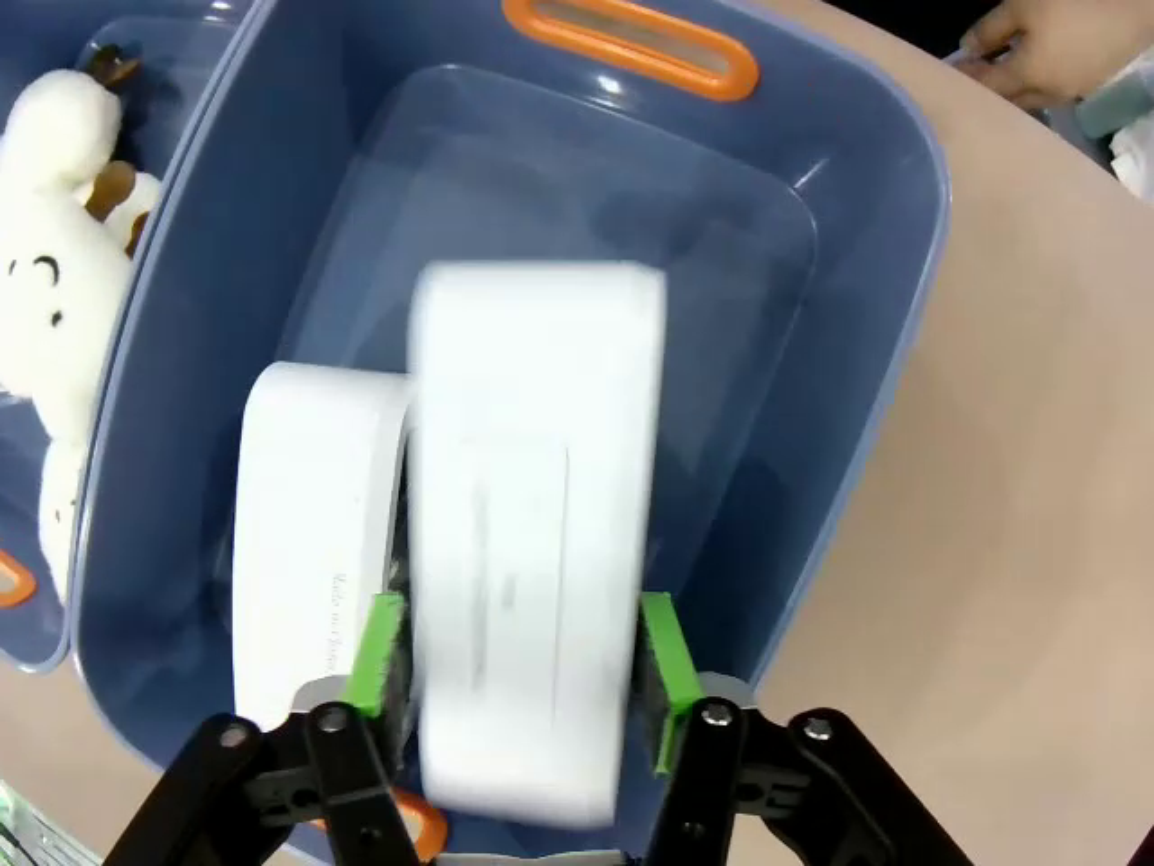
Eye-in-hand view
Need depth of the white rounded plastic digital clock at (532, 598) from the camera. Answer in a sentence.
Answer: The depth of the white rounded plastic digital clock at (532, 598) is 15.6 cm.
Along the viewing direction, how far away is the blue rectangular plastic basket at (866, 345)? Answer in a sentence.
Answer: Seen from the camera, the blue rectangular plastic basket at (866, 345) lies at a depth of 15.5 cm.
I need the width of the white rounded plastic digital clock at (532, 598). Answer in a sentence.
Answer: The white rounded plastic digital clock at (532, 598) measures 5.8 cm across.
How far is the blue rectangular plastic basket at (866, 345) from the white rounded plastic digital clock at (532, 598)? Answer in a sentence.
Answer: The direct distance between the blue rectangular plastic basket at (866, 345) and the white rounded plastic digital clock at (532, 598) works out to 10.6 cm.
